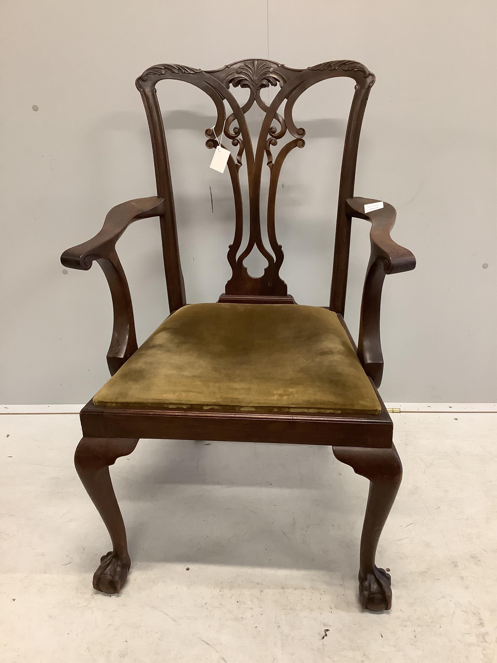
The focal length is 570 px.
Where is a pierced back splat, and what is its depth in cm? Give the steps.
Location: (254, 163)
Endpoints: (252, 296), (260, 59)
Apparent span = √((260 - 252)² + (296 - 59)²) = 237 px
Physical span ≈ 53.9 cm
Depth = focal length × physical span / apparent span = 570 × 53.9 / 237 = 129.6 cm
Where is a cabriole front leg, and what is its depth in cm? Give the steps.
Location: (374, 517)
Endpoints: (374, 449), (375, 610)
Apparent span = √((375 - 374)² + (610 - 449)²) = 161 px
Physical span ≈ 28.3 cm
Depth = focal length × physical span / apparent span = 570 × 28.3 / 161 = 100.2 cm
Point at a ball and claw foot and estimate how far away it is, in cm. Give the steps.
Location: (375, 590)
Endpoints: (374, 567), (378, 611)
Apparent span = √((378 - 374)² + (611 - 567)²) = 44 px
Physical span ≈ 8.3 cm
Depth = focal length × physical span / apparent span = 570 × 8.3 / 44 = 107.5 cm
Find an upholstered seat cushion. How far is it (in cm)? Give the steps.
Location: (244, 362)
Endpoints: (119, 368), (358, 361)
Apparent span = √((358 - 119)² + (368 - 361)²) = 239 px
Physical span ≈ 44.1 cm
Depth = focal length × physical span / apparent span = 570 × 44.1 / 239 = 105.2 cm
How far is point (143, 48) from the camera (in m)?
1.442
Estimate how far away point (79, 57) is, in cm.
145.7
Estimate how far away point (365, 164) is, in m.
1.514
